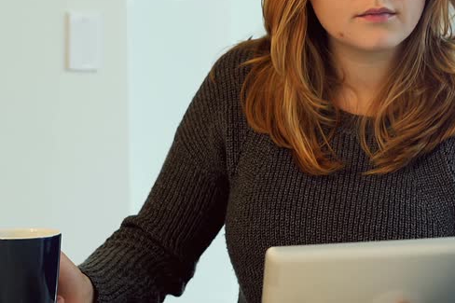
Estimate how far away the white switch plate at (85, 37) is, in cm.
242.3
